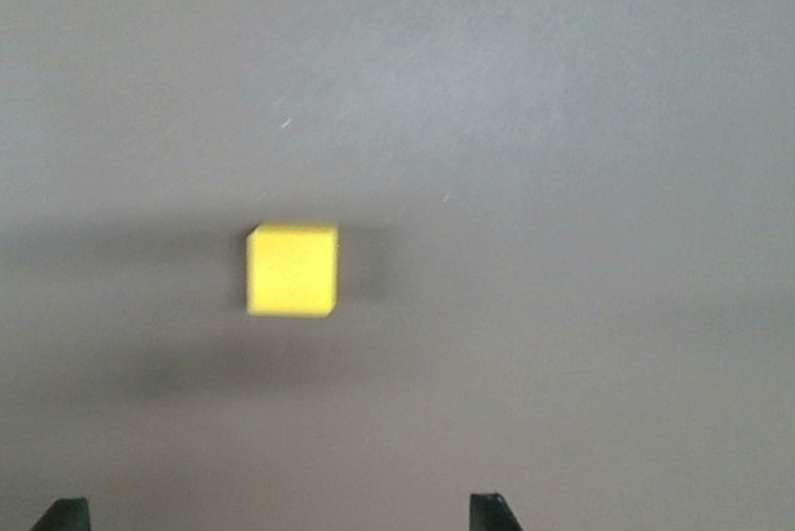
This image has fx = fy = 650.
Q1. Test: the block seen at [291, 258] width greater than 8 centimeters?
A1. no

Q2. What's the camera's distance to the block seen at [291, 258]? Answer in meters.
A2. 0.375

